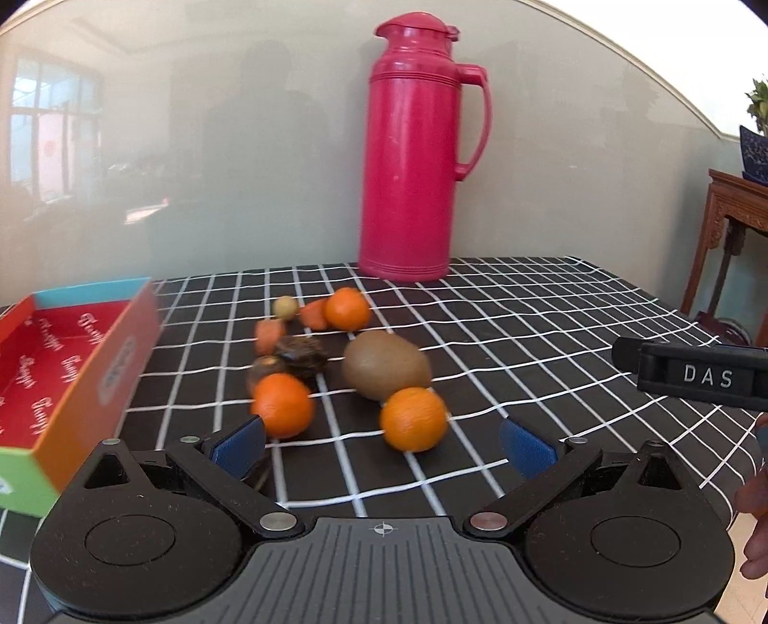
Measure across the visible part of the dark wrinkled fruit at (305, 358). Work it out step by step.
Real size: about 3.7 cm
Edges: (288, 336), (317, 373)
Size in the image = sqrt((317 - 288)^2 + (373 - 336)^2) = 47 px
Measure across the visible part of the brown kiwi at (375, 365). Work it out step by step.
Real size: about 5.5 cm
Edges: (344, 376), (420, 351)
Size in the image = sqrt((420 - 344)^2 + (376 - 351)^2) = 80 px
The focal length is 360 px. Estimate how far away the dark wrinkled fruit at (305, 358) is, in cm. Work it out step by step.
Depth = focal length * real size / size in the image = 360 * 3.7 / 47 = 28.3 cm
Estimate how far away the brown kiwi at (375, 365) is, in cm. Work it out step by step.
Depth = focal length * real size / size in the image = 360 * 5.5 / 80 = 24.8 cm
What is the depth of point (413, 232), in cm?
46.2
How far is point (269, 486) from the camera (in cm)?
17.7
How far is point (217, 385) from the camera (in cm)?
25.6
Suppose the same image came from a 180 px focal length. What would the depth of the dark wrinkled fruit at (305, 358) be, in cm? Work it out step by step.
Depth = focal length * real size / size in the image = 180 * 3.7 / 47 = 14.2 cm
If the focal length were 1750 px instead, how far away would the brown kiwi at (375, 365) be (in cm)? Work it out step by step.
Depth = focal length * real size / size in the image = 1750 * 5.5 / 80 = 120.3 cm
